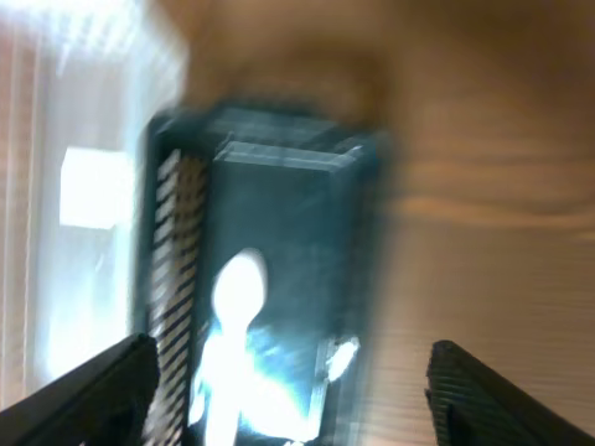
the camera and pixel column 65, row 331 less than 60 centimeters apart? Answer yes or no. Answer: yes
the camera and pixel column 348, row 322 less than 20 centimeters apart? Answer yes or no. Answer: no
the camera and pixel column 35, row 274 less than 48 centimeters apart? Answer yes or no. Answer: yes
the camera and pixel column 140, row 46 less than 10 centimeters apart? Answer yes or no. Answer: no
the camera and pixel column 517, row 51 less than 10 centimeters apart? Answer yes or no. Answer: no
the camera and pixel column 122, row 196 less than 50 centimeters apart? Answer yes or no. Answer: yes
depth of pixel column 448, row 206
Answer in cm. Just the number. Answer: 28.7
